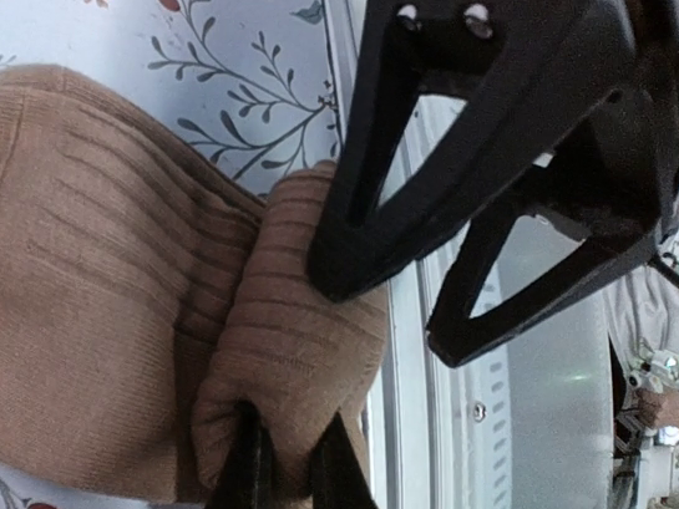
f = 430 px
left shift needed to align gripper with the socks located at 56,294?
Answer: yep
